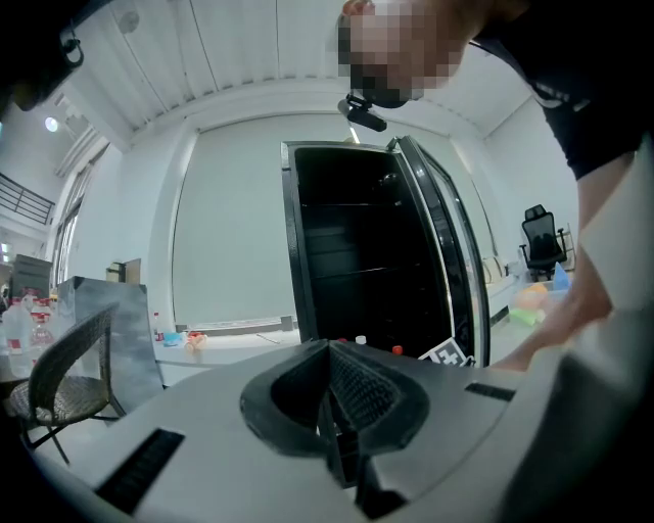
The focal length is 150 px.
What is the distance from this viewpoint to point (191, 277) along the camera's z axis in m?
0.966

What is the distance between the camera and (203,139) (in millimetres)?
1203

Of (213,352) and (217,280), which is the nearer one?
(213,352)

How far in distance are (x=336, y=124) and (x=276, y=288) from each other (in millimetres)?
1890

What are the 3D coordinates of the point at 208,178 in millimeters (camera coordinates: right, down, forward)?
(-1103, -794, 1124)

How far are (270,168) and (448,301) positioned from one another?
153.3 centimetres

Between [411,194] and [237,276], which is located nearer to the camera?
[411,194]

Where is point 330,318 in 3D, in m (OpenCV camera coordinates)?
(0.013, 0.223, 0.600)

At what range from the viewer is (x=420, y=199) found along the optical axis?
1.311 ft

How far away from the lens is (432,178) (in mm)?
355

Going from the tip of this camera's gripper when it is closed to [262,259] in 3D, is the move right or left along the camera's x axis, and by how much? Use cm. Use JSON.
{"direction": "left", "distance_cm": 47.9}

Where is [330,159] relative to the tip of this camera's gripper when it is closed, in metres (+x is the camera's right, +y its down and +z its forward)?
(0.002, -0.362, 0.300)

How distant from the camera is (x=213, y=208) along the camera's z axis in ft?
3.545

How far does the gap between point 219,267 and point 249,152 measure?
3.695ft

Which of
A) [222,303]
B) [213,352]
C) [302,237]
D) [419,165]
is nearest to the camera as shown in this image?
[302,237]

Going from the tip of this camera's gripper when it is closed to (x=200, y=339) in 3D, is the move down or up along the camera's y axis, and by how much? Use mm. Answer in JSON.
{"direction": "down", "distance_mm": 445}

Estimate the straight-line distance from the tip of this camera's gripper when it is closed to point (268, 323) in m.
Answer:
1.083

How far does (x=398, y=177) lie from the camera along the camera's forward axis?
43.8cm

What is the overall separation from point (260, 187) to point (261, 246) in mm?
528

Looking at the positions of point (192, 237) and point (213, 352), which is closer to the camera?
point (213, 352)

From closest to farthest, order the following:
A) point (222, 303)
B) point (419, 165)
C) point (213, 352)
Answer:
point (419, 165) < point (213, 352) < point (222, 303)

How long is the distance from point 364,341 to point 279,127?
204.7cm

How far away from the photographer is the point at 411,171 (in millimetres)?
405

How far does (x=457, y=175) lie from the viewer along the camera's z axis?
1570 millimetres

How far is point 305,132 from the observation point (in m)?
1.343

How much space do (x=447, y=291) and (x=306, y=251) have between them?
37.8 centimetres

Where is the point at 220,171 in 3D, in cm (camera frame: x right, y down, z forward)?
(-100.3, -86.5, 114.9)
